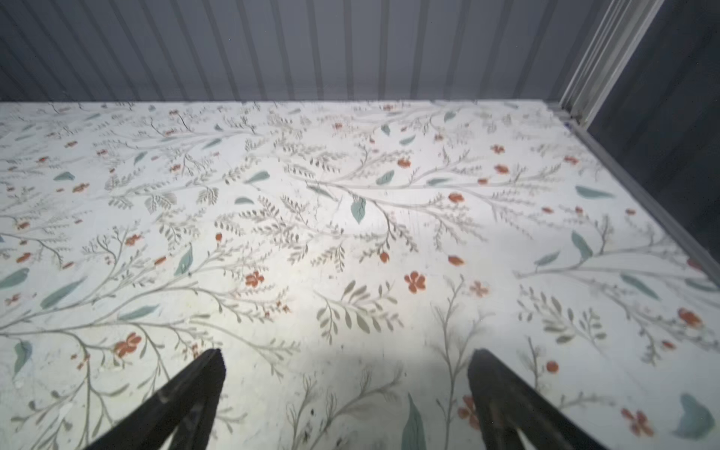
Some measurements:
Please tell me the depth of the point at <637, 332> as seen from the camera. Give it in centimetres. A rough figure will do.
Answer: 16 cm from the camera.
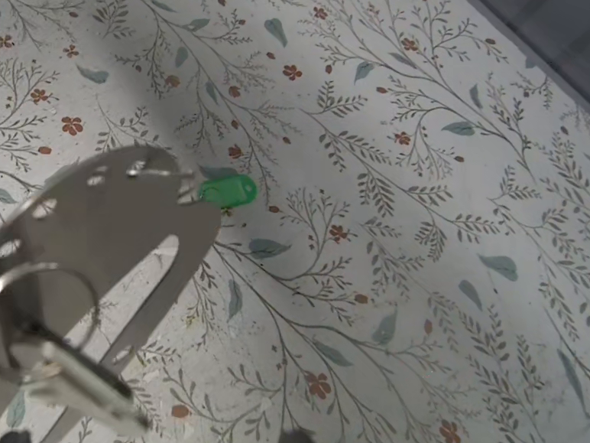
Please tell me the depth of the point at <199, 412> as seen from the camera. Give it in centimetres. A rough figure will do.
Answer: 33 cm from the camera.
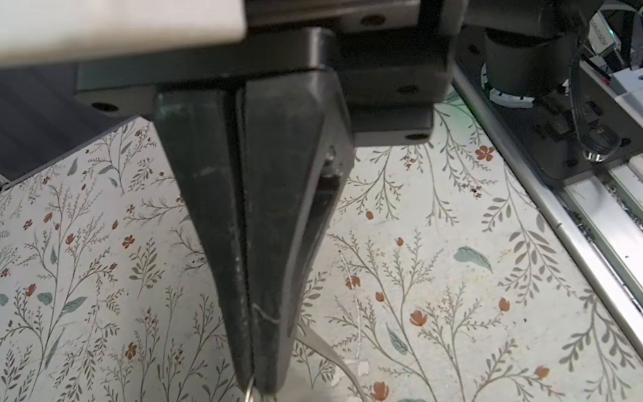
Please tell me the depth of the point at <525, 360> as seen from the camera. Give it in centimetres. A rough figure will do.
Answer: 30 cm from the camera.
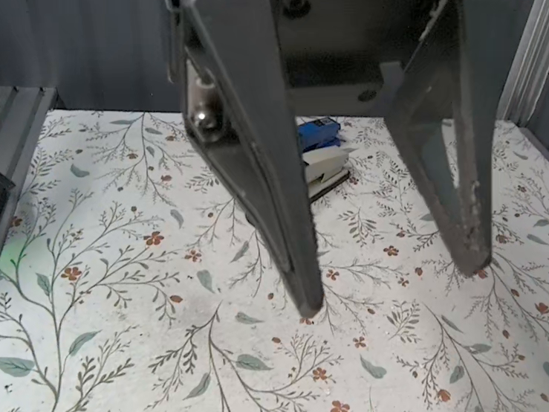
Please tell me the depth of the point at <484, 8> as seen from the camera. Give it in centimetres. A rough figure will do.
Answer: 14 cm from the camera.
